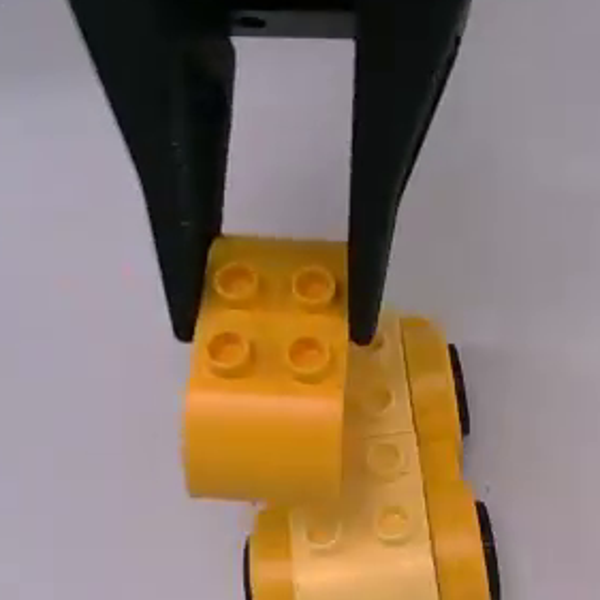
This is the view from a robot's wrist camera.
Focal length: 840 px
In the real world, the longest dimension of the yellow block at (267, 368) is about 5 cm.
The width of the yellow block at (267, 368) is 3 cm.
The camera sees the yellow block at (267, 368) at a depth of 17 cm.
